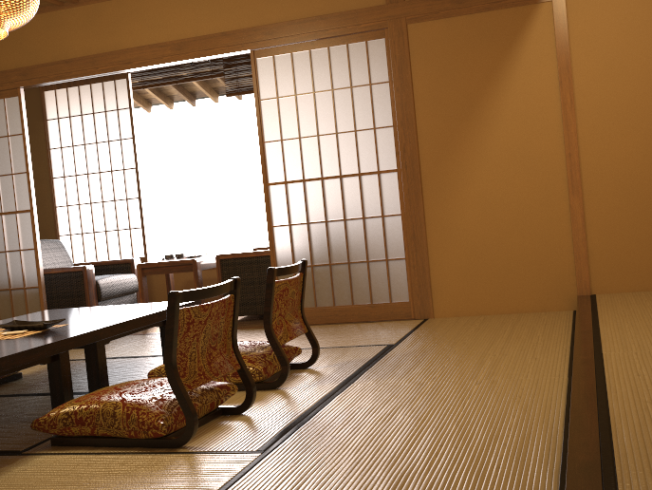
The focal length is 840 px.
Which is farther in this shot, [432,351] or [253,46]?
[253,46]

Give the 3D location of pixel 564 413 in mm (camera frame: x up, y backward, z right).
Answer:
(-576, -2881, 815)

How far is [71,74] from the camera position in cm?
625

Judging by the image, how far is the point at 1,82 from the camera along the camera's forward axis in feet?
21.1

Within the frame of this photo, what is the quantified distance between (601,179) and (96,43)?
3.69 m

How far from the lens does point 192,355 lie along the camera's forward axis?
3.01 m

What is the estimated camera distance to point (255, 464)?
263cm

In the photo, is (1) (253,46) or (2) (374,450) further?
(1) (253,46)

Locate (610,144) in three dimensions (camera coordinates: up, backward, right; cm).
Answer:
(62, -518, 175)

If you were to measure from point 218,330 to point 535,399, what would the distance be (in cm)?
121

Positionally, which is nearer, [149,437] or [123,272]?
[149,437]

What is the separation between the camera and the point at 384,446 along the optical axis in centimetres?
270

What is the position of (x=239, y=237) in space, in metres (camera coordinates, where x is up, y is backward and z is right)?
(0.12, -14.35, -1.47)

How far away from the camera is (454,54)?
542cm

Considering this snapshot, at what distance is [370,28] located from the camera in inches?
219

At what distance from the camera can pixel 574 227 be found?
527cm

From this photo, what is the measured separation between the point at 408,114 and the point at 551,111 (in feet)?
2.98

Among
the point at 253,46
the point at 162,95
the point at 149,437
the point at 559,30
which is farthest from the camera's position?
the point at 162,95

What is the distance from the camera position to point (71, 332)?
361cm

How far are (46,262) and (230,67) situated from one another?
2.39m

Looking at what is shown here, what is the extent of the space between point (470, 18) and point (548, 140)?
925 mm

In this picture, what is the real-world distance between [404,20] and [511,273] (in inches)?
70.4

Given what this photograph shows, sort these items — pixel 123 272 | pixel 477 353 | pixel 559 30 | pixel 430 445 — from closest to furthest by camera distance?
pixel 430 445, pixel 477 353, pixel 559 30, pixel 123 272
